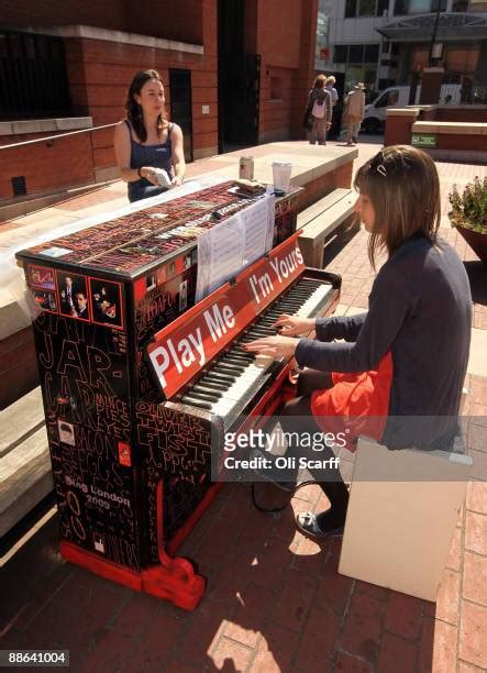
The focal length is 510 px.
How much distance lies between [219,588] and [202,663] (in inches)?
16.2

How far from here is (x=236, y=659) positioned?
2381 millimetres

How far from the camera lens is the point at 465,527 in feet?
10.3

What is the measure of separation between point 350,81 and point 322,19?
571cm

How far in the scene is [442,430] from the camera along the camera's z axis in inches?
91.5

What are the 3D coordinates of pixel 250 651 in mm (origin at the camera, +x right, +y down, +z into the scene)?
(32, 1505, 2414)

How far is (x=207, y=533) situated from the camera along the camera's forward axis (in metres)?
3.06

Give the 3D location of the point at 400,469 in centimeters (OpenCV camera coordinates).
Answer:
(75, 63, 240)

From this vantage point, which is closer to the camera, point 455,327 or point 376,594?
point 455,327

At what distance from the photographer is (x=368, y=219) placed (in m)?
2.17

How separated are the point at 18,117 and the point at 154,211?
7.41 meters

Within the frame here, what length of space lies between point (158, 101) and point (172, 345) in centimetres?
268

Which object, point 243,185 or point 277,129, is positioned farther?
point 277,129

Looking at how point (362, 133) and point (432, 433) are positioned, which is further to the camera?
point (362, 133)

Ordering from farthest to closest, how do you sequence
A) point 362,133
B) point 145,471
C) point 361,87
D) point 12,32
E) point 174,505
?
point 362,133 → point 361,87 → point 12,32 → point 174,505 → point 145,471

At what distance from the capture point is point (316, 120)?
16.5 meters

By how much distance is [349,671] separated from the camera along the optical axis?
2.35 metres

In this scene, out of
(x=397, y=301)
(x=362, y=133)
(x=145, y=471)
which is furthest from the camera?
(x=362, y=133)

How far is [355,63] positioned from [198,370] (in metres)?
48.1

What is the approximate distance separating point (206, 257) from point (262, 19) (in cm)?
1842

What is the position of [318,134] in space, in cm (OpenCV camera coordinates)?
(247, -668, 1672)

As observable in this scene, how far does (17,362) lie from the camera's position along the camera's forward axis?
288 cm

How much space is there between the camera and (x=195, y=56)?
13.1 meters
